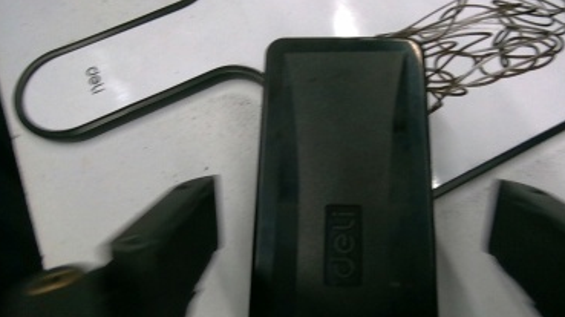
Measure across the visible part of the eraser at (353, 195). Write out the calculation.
Real size ≈ 4.8 cm
Edges: (258, 195), (432, 195)
Size in the image = 432 − 258 = 174 px
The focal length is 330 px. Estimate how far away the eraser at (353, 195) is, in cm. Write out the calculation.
Distance = focal length × real size / size in the image = 330 × 4.8 / 174 = 9.1 cm
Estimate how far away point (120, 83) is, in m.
0.136
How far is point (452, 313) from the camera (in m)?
0.113
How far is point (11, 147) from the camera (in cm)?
13.1
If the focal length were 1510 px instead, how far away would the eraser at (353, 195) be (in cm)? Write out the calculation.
Distance = focal length × real size / size in the image = 1510 × 4.8 / 174 = 41.7 cm
